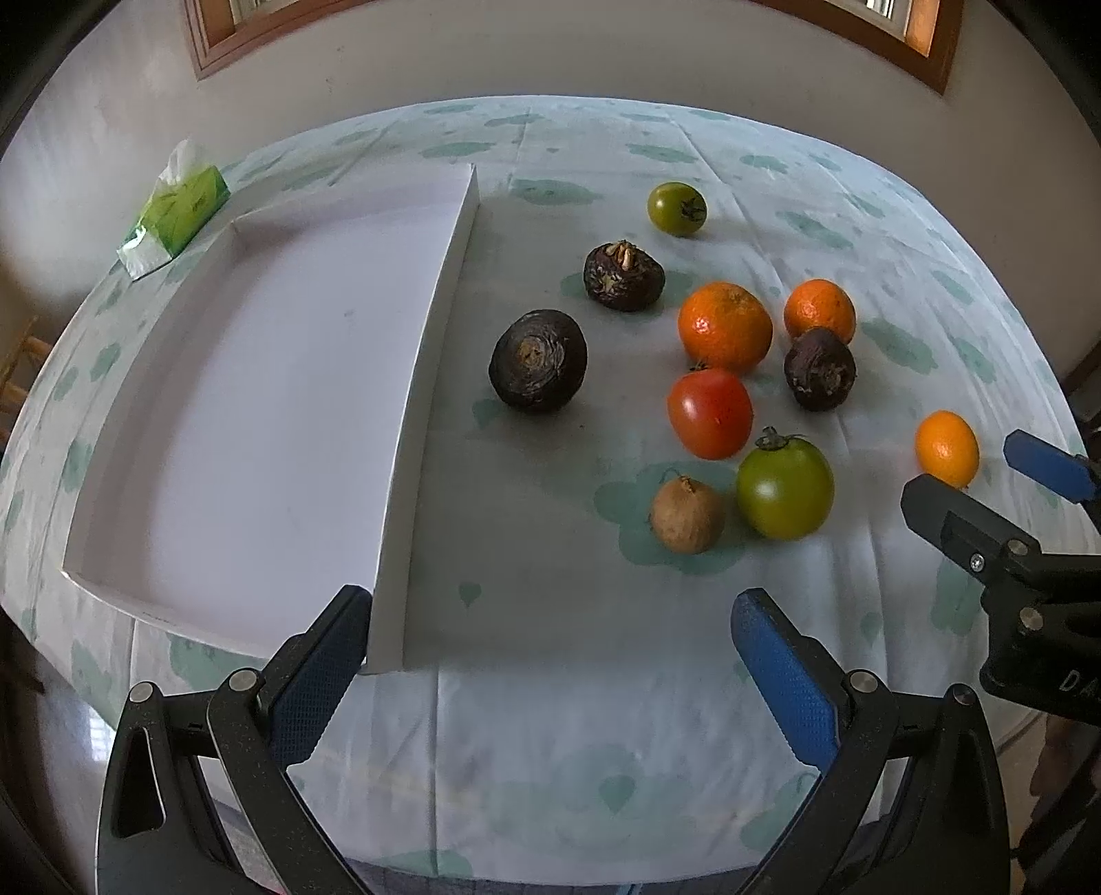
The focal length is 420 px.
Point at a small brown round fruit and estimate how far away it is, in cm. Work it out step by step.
Location: (687, 507)
Edge pixels: (670, 551), (702, 482)
Size in pixels = sqrt((702 - 670)^2 + (551 - 482)^2) = 76 px
Physical size: about 2.4 cm
Depth = focal length * physical size / size in pixels = 420 * 2.4 / 76 = 13.3 cm
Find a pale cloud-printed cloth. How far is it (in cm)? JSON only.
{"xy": [565, 717], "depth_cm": 11.7}
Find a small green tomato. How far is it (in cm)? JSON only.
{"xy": [676, 208], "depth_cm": 20.7}
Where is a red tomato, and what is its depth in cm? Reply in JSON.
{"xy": [709, 414], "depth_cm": 13.9}
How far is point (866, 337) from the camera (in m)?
0.19
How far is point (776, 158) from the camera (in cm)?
32.7
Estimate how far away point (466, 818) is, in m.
0.10
